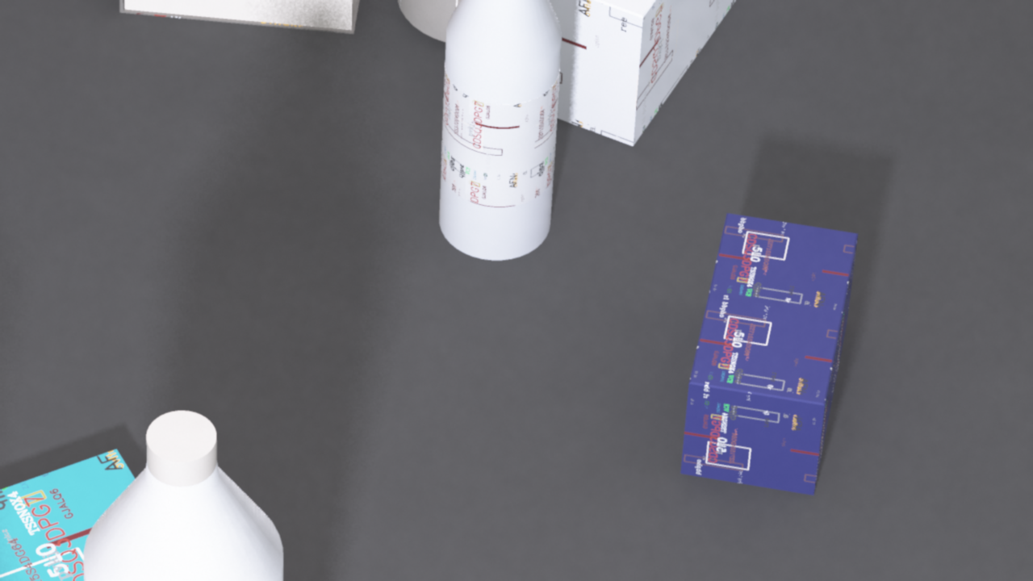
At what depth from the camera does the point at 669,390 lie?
2534 mm

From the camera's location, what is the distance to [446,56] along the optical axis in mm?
2523

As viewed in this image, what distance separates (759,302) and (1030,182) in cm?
23.9

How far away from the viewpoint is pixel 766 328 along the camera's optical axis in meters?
2.47

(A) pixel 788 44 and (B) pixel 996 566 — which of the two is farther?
(A) pixel 788 44

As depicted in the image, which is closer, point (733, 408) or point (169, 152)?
point (733, 408)

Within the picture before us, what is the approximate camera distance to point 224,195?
8.604ft

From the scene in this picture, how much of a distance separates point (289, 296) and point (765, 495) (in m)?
0.28

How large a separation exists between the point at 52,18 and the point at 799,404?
0.53m

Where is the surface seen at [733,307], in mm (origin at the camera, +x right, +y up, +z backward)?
(111, -8, -2482)

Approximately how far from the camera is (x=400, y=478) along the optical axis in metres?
2.48

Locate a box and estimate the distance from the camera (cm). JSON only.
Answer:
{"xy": [768, 354], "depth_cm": 245.9}

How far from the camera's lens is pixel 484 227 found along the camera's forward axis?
2.58m

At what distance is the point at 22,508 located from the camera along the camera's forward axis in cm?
242.8

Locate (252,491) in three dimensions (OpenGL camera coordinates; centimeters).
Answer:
(-13.5, -10.2, -247.4)

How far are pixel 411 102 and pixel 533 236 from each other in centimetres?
13.1

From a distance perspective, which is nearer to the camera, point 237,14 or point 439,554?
point 439,554

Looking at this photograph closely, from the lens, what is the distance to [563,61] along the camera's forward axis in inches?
104.00
